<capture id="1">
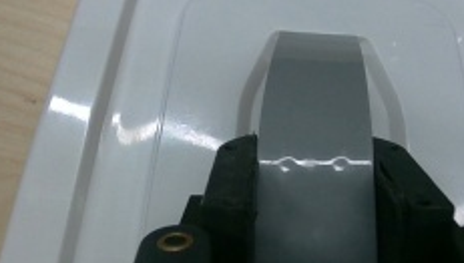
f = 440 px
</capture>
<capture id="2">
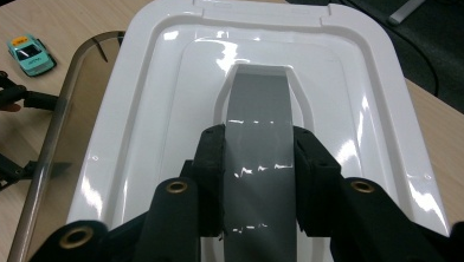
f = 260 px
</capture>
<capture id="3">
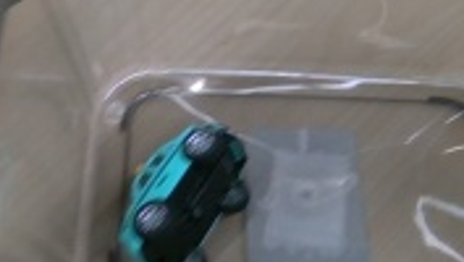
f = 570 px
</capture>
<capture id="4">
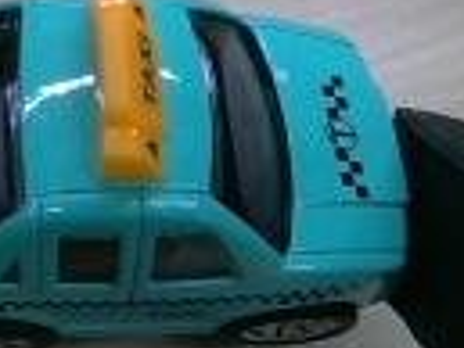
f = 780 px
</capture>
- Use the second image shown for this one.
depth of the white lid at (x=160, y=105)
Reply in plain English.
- The range from the camera to the white lid at (x=160, y=105) is 14.1 centimeters.
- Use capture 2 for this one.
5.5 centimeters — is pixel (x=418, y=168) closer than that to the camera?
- No.
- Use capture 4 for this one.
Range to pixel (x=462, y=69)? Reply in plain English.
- The depth at pixel (x=462, y=69) is 15.3 centimeters.
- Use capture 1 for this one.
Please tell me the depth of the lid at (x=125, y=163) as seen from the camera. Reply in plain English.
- The depth at the lid at (x=125, y=163) is 16.4 centimeters.
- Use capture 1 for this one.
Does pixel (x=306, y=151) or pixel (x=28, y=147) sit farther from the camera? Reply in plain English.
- Depth comparison of pixel (x=306, y=151) and pixel (x=28, y=147): the farther is pixel (x=28, y=147).
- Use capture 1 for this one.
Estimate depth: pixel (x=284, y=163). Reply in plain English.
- The distance between the lens and pixel (x=284, y=163) is 9.2 centimeters.
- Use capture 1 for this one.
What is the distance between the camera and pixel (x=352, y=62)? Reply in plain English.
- The estimated depth of pixel (x=352, y=62) from the camera is 12.3 centimeters.
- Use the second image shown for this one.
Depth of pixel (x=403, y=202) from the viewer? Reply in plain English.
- The depth at pixel (x=403, y=202) is 11.2 centimeters.
